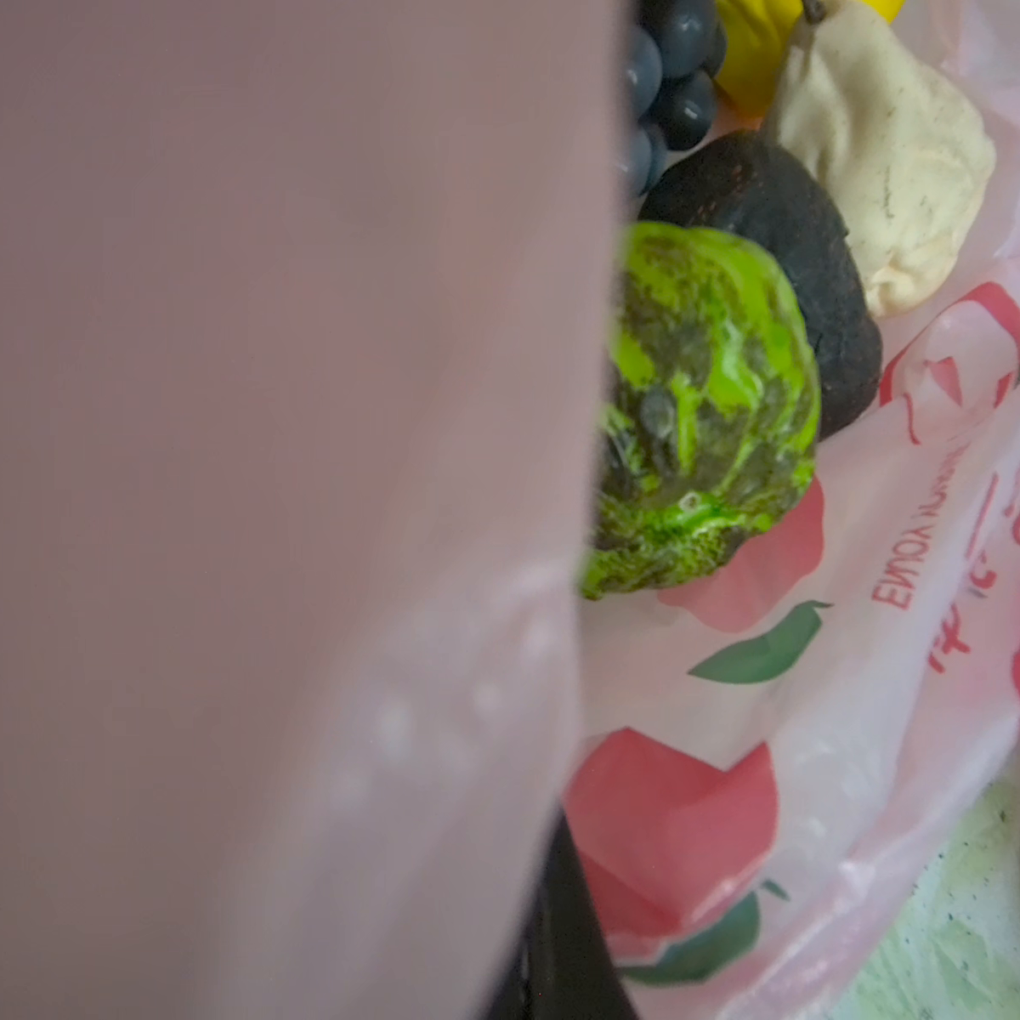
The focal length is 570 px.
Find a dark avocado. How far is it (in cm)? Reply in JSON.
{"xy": [743, 189], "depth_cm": 12.7}
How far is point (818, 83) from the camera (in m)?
0.141
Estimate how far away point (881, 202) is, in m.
0.140
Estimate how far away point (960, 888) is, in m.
0.180
